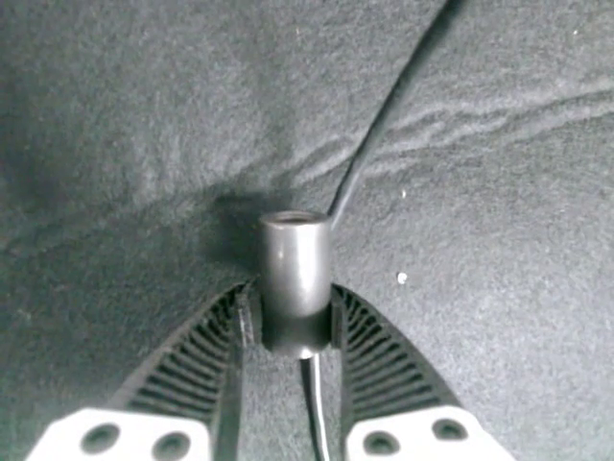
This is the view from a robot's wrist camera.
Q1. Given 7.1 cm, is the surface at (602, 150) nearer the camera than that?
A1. no

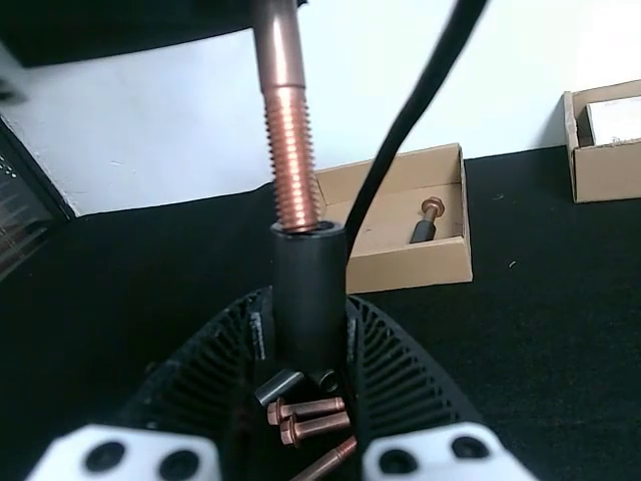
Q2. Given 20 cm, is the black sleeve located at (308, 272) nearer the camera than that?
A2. yes

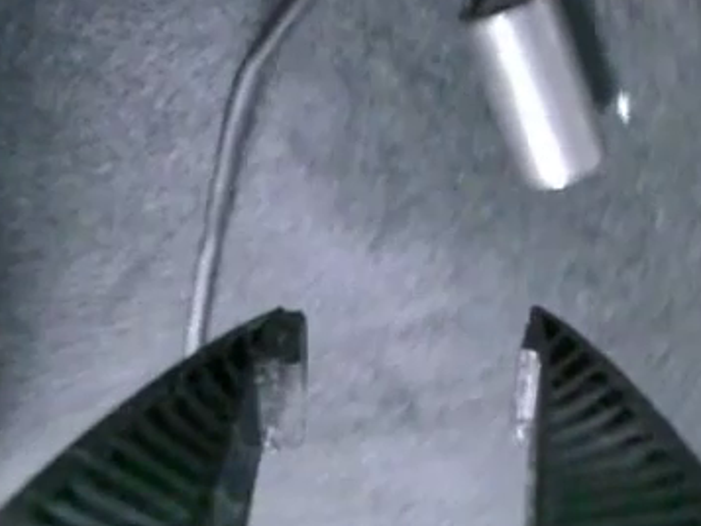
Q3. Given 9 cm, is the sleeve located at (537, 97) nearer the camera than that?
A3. no

